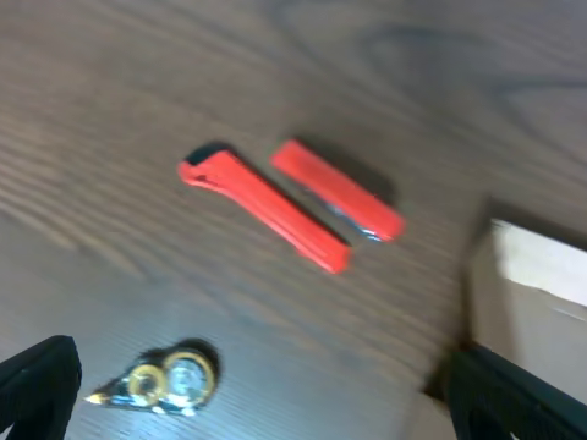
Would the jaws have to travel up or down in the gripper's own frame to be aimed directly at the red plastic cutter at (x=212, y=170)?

Shift down.

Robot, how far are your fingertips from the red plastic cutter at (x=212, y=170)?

230 millimetres away.

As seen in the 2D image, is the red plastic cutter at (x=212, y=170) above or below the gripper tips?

The red plastic cutter at (x=212, y=170) appears above the gripper tips in the 2D image.

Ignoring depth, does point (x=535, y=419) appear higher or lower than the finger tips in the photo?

Point (x=535, y=419) is lower in the photo.

